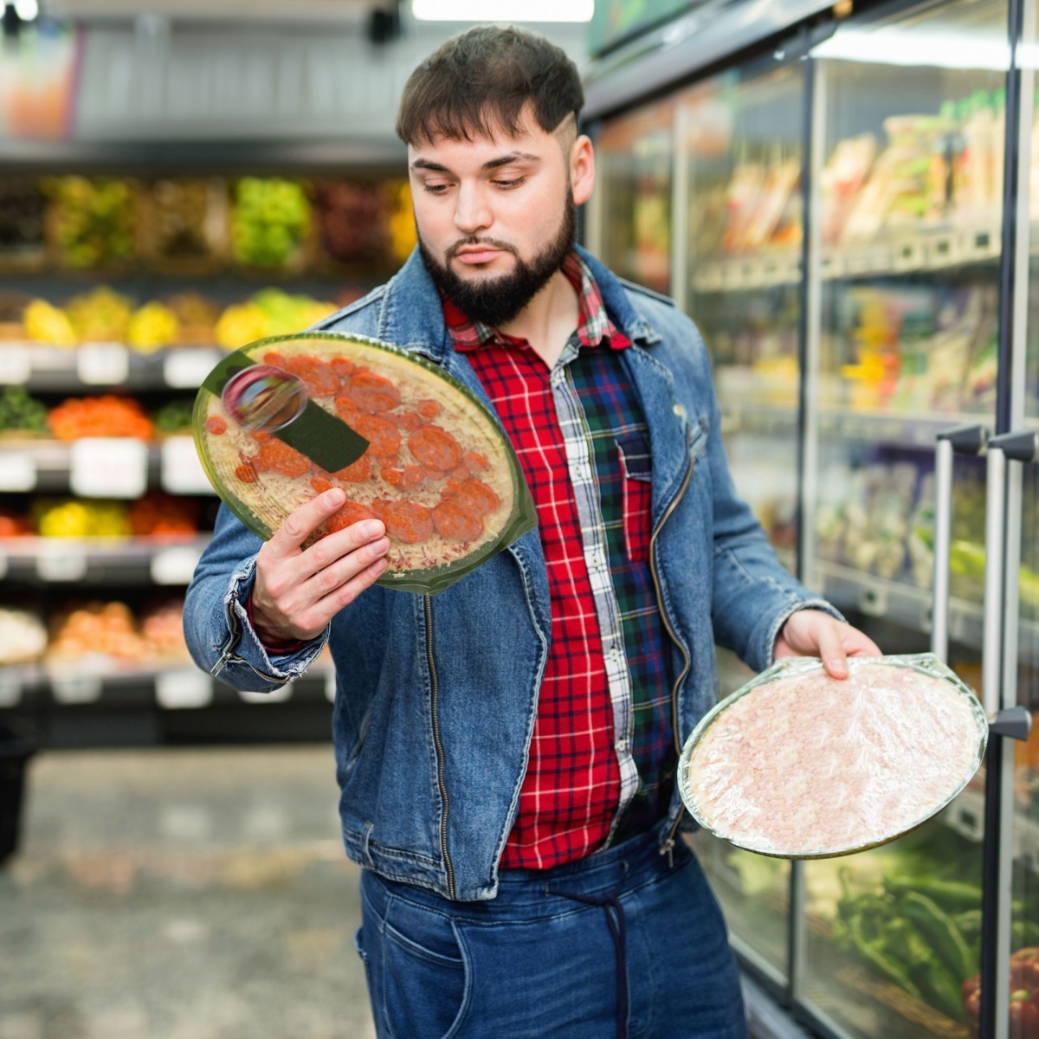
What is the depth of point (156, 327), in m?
5.496
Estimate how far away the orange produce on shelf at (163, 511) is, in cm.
558.2
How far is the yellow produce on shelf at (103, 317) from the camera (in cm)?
559.0
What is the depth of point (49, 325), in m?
5.406
